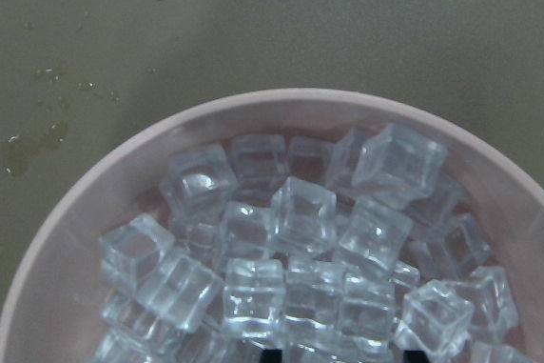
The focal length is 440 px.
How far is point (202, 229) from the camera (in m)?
0.176
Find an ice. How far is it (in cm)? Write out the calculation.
Pixel: (400, 163)
Edges: (361, 148), (435, 184)
Size in pixels = √((435 − 361)² + (184 − 148)²) = 82 px
Physical size ≈ 2.9 cm
Distance = focal length × physical size ÷ size in pixels = 440 × 2.9 ÷ 82 = 15.6 cm
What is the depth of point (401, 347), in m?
0.170
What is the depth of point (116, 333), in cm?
17.6
